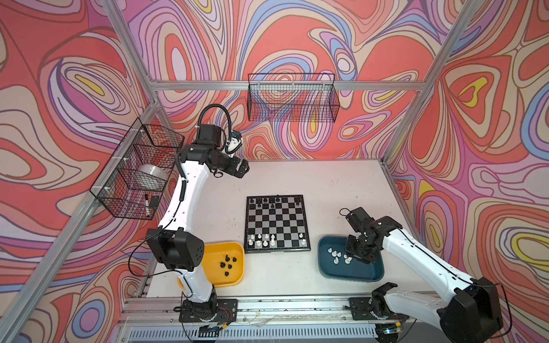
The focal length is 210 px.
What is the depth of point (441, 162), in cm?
85.9
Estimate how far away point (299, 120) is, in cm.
110.0
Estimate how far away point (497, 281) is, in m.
0.639
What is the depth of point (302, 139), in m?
1.179
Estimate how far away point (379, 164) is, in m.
1.250
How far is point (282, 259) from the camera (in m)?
0.876
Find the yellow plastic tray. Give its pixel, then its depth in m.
(224, 263), 0.850 m
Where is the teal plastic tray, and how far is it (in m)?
(334, 264), 0.857 m
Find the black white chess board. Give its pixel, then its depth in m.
(274, 223), 0.956 m
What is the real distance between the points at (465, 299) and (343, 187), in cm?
74.7
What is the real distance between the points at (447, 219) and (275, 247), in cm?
69.6
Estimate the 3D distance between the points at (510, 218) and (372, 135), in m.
0.684
